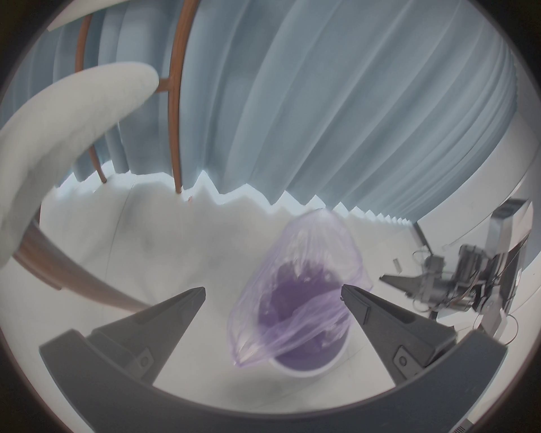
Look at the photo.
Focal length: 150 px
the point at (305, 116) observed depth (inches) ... 14.8
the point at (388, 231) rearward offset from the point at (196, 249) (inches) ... 26.0
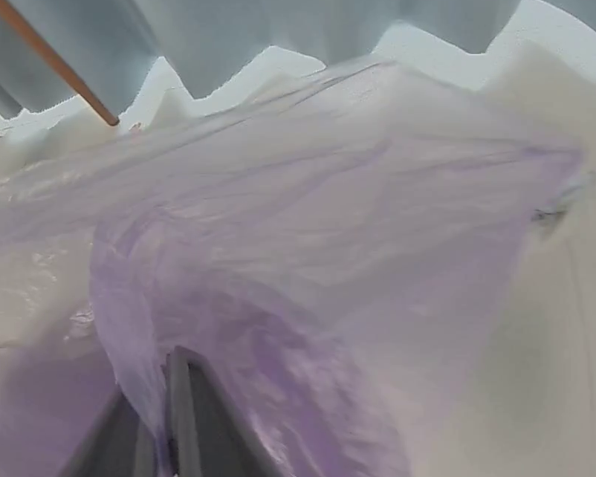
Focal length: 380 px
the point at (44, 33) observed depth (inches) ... 14.7
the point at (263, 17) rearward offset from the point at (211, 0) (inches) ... 2.6
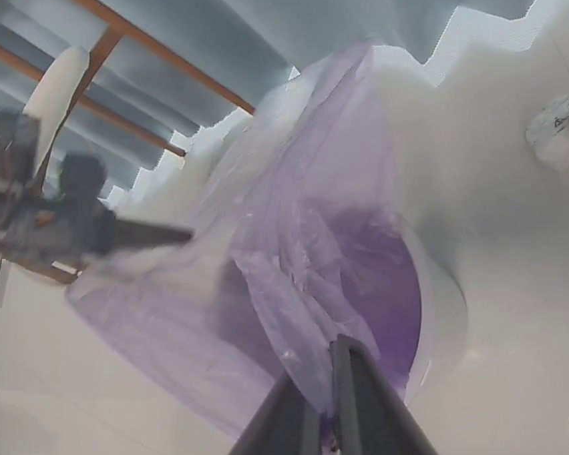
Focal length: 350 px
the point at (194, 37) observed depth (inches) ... 22.5
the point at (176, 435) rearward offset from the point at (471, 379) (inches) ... 12.0
